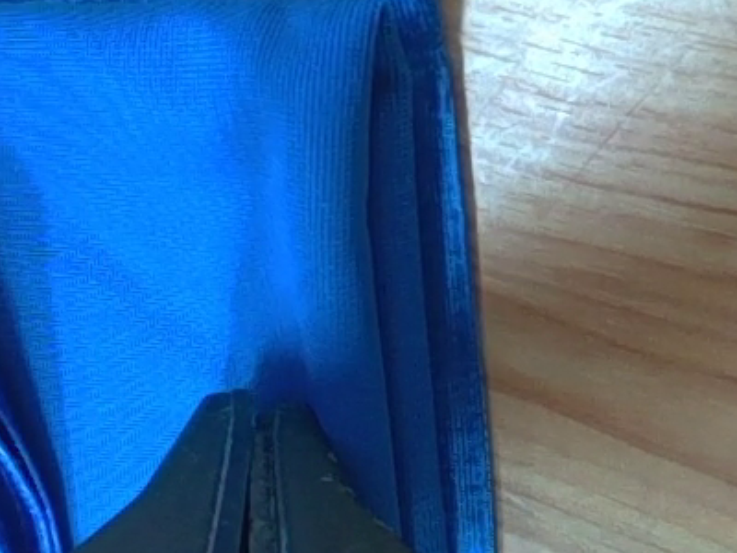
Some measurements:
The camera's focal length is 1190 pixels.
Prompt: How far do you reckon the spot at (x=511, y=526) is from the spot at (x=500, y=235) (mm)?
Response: 37 mm

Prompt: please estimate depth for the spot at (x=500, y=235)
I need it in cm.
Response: 13.1 cm

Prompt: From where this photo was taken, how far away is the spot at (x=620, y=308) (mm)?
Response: 127 mm

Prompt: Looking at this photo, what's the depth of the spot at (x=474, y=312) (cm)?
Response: 13.4 cm

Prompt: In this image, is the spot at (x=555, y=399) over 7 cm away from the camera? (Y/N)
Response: Y

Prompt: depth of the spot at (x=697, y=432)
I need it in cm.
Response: 12.8 cm

